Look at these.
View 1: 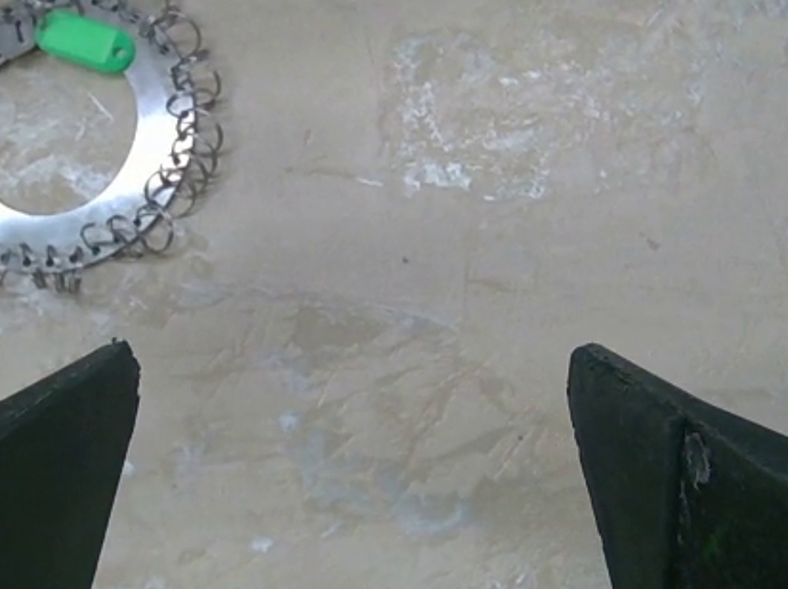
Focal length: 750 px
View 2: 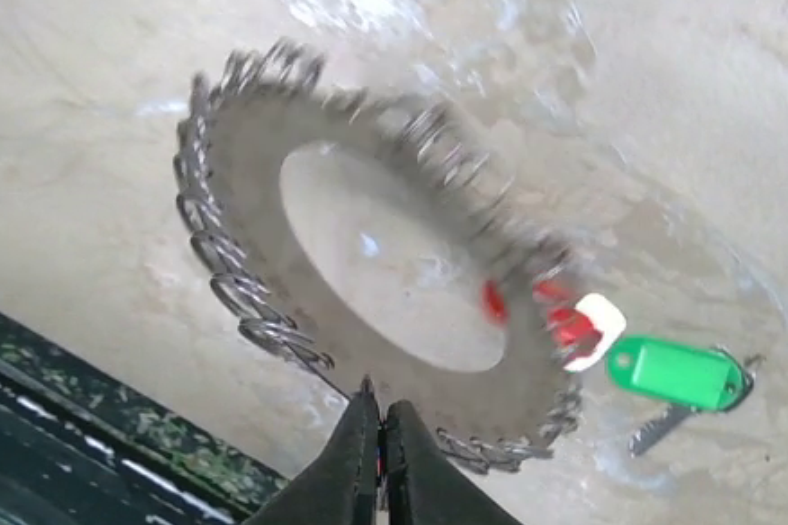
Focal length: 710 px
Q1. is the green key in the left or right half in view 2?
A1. right

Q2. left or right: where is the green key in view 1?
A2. left

